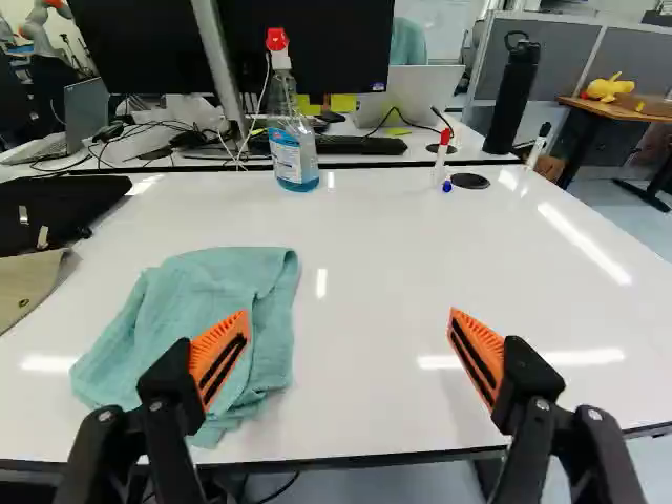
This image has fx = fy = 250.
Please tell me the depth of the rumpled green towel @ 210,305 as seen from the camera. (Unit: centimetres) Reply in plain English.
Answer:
In camera coordinates, the rumpled green towel @ 210,305 has a depth of 24.4 cm.
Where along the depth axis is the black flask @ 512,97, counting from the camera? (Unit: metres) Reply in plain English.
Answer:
The distance from the camera to the black flask @ 512,97 is 0.629 m.
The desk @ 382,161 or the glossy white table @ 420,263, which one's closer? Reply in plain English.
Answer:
The nearer to the camera, of the glossy white table @ 420,263 and the desk @ 382,161, is the glossy white table.
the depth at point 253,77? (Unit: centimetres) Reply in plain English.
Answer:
The distance between the lens and point 253,77 is 59.5 cm.
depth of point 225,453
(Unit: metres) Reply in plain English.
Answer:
Seen from the camera, point 225,453 lies at a depth of 0.191 m.
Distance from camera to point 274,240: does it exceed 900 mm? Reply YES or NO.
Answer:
NO.
